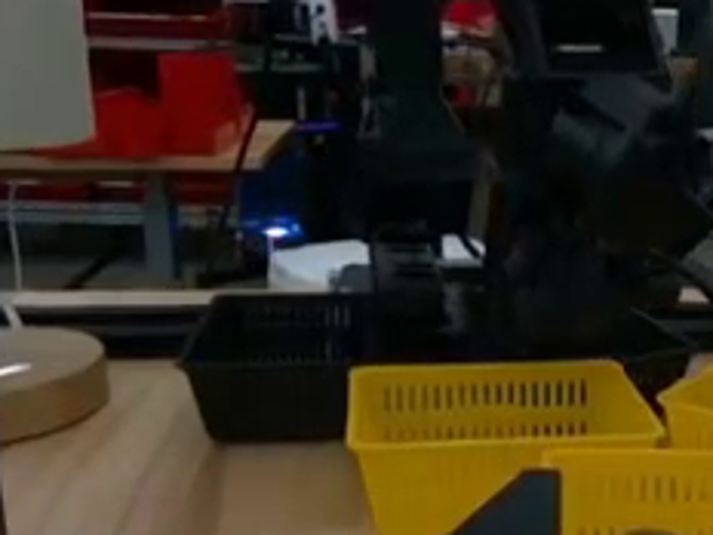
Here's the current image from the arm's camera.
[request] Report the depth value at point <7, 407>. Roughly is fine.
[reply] 66 centimeters
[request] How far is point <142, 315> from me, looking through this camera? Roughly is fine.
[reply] 87 centimeters
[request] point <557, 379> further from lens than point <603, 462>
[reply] yes
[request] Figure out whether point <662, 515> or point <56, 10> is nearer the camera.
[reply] point <662, 515>
